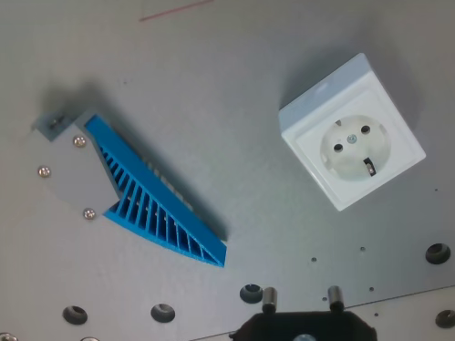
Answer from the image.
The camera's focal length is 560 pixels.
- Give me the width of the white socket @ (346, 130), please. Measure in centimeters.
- About 6cm across.
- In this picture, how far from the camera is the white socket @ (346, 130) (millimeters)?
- Depth: 320mm.
